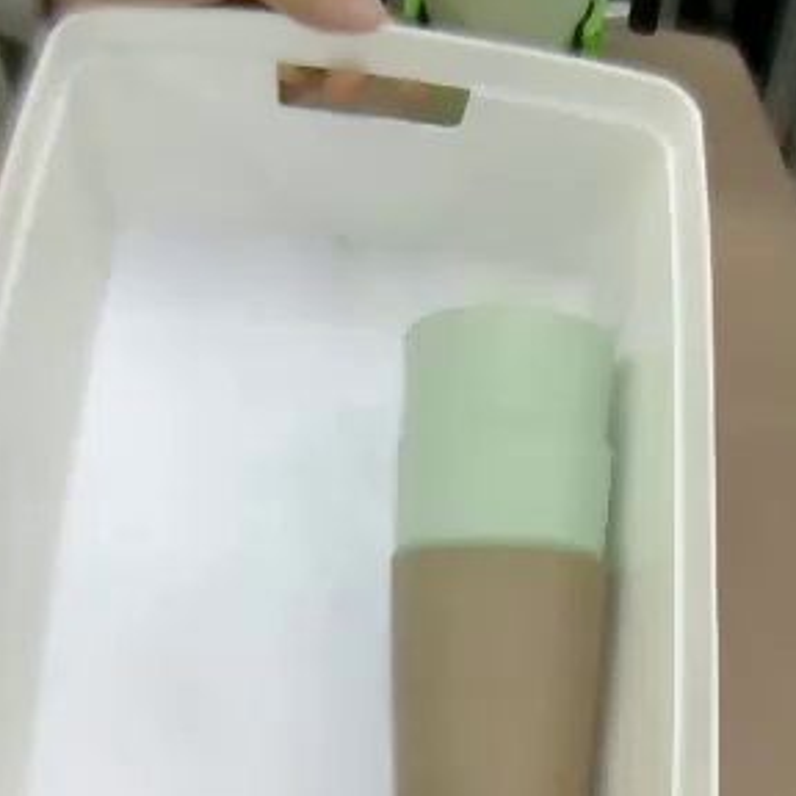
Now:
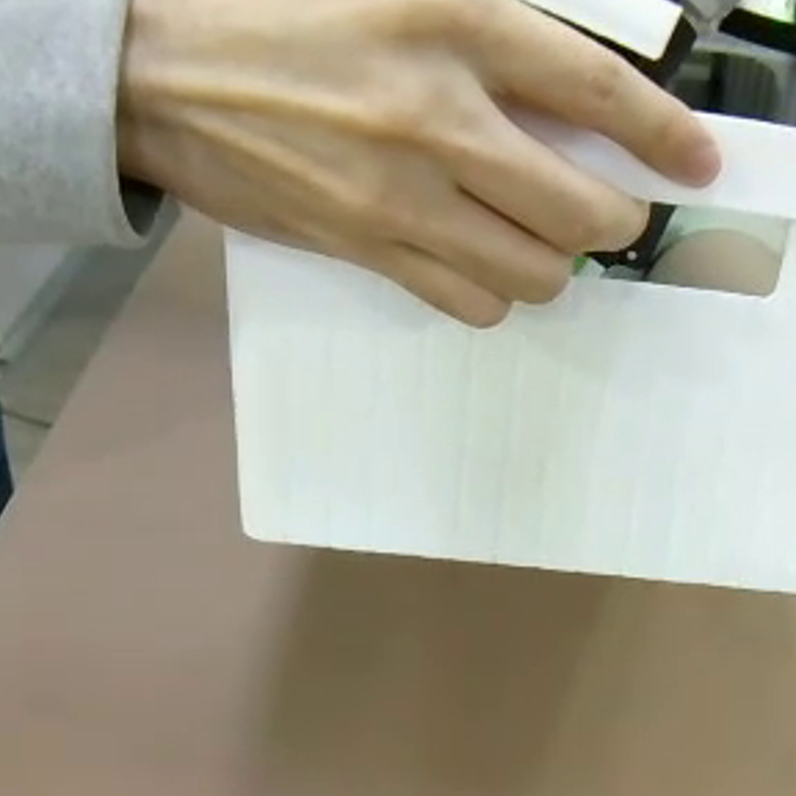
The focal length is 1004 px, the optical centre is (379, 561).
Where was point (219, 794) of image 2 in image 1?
out of view
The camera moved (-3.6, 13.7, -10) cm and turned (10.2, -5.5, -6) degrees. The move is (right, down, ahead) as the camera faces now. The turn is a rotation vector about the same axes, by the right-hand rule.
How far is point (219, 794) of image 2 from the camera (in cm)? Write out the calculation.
Same point in image 1: out of view, so can't triangulate
Depth ≈ 46.9 cm
